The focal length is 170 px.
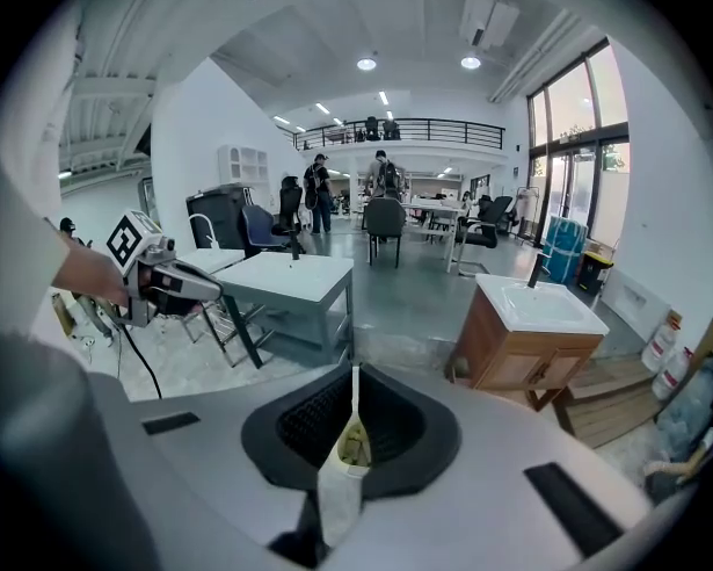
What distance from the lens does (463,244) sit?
1.71 meters

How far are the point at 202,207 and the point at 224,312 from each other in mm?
1075

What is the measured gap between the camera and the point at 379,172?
2.44m

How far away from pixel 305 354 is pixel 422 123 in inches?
281.34

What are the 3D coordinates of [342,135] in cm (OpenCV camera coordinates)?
(-49.0, -511.7, 487.2)

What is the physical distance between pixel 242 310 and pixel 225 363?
516 mm

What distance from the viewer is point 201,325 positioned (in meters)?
1.55

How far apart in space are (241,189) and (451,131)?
20.900 ft

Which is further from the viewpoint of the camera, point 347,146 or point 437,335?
point 347,146

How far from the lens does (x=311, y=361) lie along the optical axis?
3.486 ft

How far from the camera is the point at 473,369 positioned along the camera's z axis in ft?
2.23

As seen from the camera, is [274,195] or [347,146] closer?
[274,195]

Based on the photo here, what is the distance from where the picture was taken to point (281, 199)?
207.6cm

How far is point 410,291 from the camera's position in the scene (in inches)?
61.69

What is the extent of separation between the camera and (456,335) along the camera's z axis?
1.05m

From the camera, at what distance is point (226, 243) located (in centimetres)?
151.2

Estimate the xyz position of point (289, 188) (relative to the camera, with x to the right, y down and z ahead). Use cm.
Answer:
(-89.7, -128.2, 207.2)

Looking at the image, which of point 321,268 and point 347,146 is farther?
point 347,146

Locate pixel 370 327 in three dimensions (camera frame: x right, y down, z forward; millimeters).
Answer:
(93, 286, 1164)

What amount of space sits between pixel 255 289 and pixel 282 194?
1.85 metres

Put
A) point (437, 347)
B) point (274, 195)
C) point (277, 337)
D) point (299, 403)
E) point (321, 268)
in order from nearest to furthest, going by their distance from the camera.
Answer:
1. point (299, 403)
2. point (321, 268)
3. point (437, 347)
4. point (277, 337)
5. point (274, 195)

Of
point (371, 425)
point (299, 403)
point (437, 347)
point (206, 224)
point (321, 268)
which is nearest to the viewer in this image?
point (299, 403)

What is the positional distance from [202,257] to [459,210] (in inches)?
95.65
